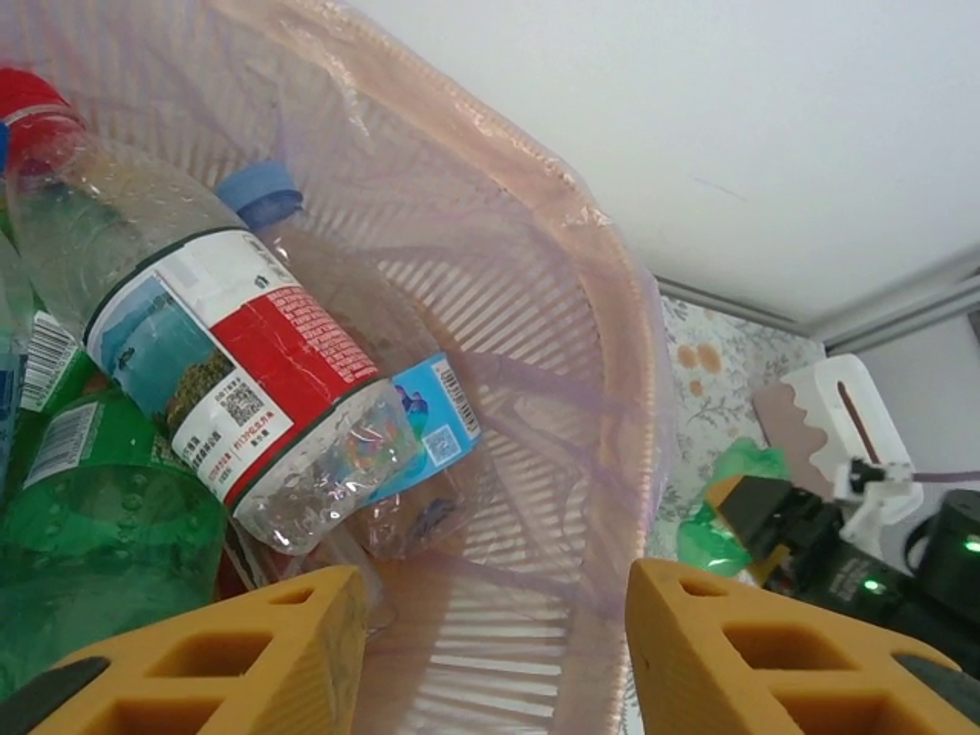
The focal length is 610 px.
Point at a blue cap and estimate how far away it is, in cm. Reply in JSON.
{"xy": [264, 195], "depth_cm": 23.3}
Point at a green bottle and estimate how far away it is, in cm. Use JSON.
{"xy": [111, 529], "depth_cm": 16.1}
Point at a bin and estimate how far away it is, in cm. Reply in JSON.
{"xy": [506, 642], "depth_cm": 19.8}
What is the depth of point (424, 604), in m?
0.237
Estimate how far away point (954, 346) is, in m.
0.841
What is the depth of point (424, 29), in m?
0.451
